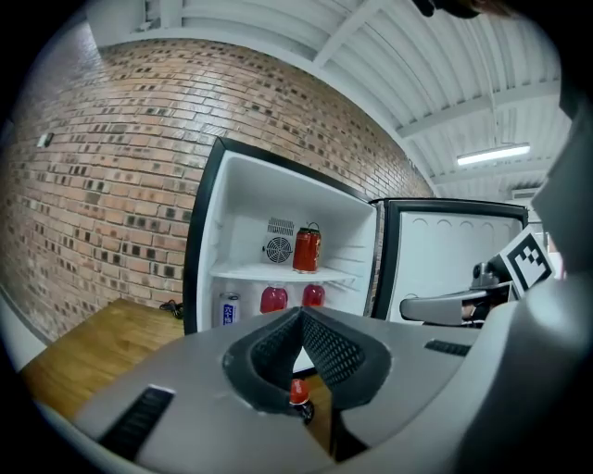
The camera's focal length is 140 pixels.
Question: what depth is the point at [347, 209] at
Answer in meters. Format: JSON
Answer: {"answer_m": 0.374}

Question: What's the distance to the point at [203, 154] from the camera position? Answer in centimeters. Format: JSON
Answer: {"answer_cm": 49.2}

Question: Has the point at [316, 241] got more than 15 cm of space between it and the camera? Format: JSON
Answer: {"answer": true}

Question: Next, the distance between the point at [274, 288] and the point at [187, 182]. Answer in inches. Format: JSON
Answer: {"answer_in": 21.9}

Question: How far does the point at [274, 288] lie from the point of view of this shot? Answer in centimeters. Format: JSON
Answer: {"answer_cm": 31.1}

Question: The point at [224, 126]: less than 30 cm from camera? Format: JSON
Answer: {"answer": false}

